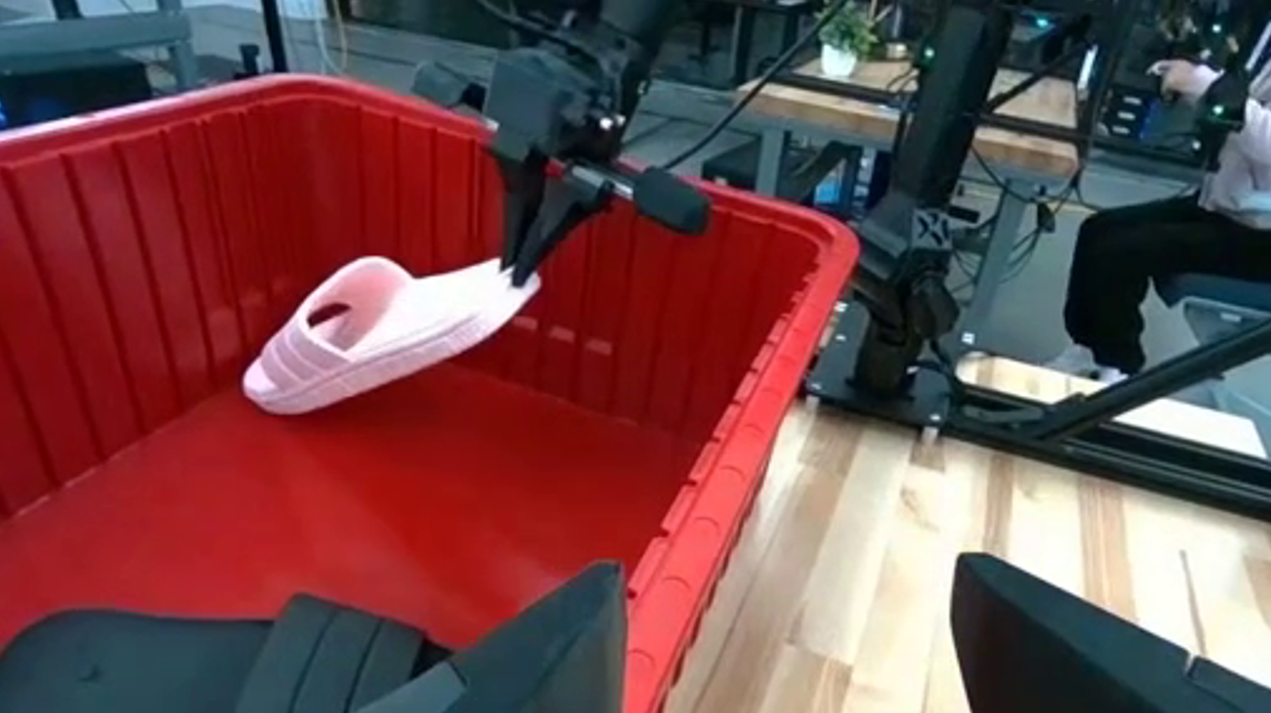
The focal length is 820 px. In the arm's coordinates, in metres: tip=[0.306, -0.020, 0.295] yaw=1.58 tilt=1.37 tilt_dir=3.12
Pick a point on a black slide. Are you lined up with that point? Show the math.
Black slide: pixel (111, 676)
Where the gripper would land if lowered straight down: below the image
Offset right in the image ≈ -0.260 m
Offset up in the image ≈ 0.182 m
Image right, in the arm's axes = (cos(yaw), sin(yaw)) = (cos(1.58), sin(1.58)) = (-0.009, 1.000)
Image up, in the arm's axes = (-sin(yaw), cos(yaw)) = (-1.000, -0.009)
Move = offset right × image right + offset up × image up = -0.260 × (-0.009, 1.000) + 0.182 × (-1.000, -0.009) = (-0.180, -0.262) m
New position = tip + move = (0.306, -0.020) + (-0.180, -0.262) = (0.126, -0.282) m
Length of the move = √((-0.180)² + (-0.262)²) = 0.318 m
Lined up (within 0.02 m)? 0.318 ≥ 0.02, so no
